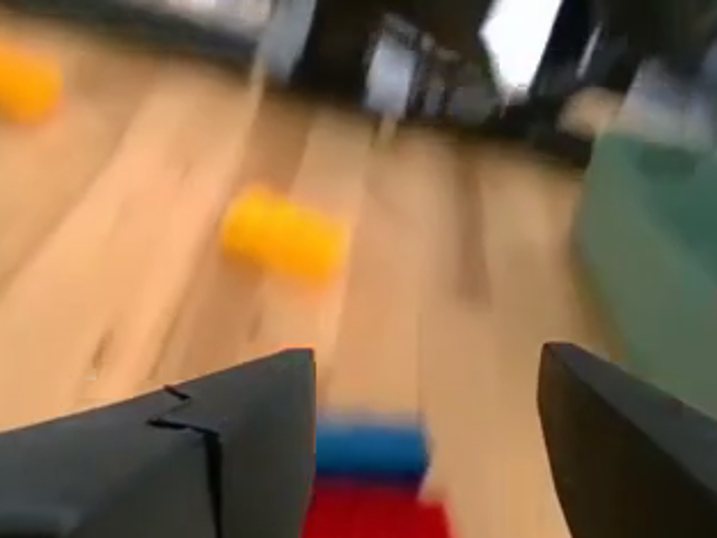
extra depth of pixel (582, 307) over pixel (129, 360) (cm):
13.4
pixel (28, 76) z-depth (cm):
46.3
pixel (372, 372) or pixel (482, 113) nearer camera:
pixel (372, 372)
